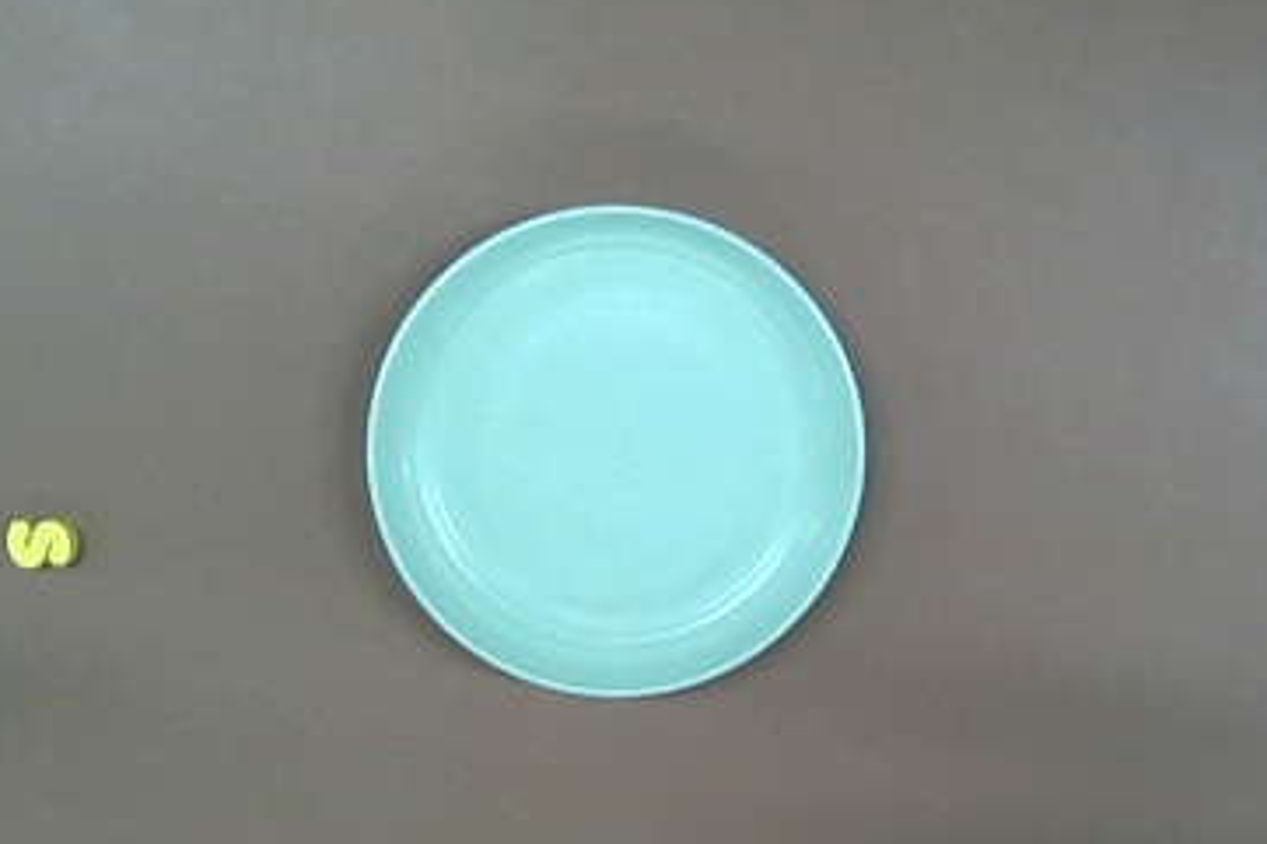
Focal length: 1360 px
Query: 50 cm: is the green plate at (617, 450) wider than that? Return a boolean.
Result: false
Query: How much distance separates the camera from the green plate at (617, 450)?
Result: 564 mm
